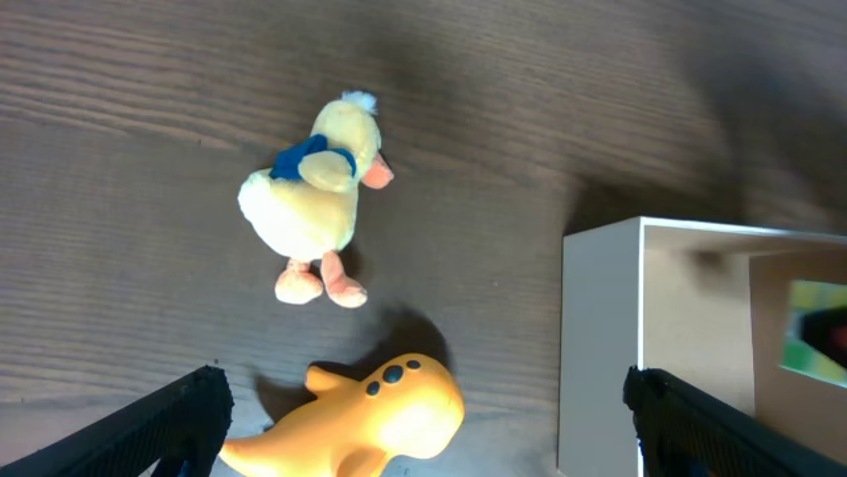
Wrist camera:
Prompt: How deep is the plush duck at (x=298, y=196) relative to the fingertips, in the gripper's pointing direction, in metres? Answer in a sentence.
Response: Projected onto the approach axis, the distance from the fingertips to the plush duck at (x=298, y=196) comes to 0.180 m.

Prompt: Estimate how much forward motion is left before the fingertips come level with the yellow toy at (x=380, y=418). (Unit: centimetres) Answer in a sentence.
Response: Counting only the direction the gripper points, the yellow toy at (x=380, y=418) is ahead of the jaw tips by 11.6 cm.

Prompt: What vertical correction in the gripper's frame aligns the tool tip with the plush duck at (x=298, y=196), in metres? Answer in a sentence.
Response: In gripper coordinates, the vertical correction needed to align with the plush duck at (x=298, y=196) is 0.021 m down.

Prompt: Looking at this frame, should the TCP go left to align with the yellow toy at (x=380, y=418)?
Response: yes

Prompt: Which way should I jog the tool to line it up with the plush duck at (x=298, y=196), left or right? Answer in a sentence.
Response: To bring the tool in line with the plush duck at (x=298, y=196), nudge it left.

